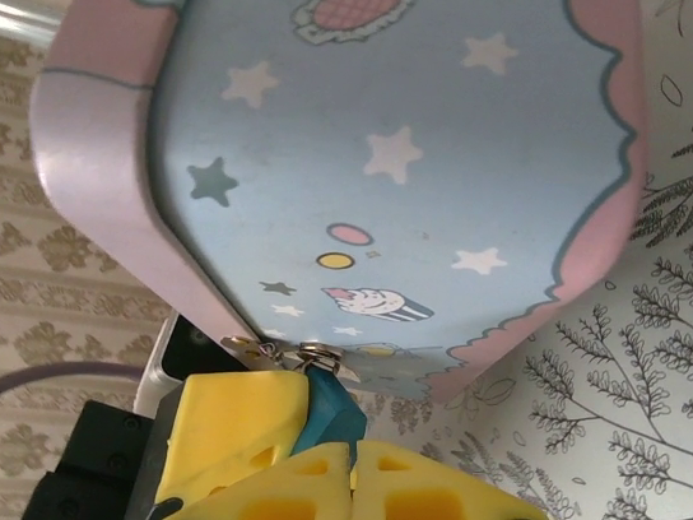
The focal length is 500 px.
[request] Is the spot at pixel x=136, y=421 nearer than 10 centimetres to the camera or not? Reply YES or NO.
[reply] NO
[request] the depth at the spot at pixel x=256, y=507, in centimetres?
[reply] about 7.0 centimetres
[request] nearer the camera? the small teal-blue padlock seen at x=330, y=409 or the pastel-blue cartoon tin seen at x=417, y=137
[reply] the pastel-blue cartoon tin
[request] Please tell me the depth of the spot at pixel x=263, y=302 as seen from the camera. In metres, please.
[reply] about 0.100 metres
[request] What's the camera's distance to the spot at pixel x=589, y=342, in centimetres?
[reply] about 15.6 centimetres
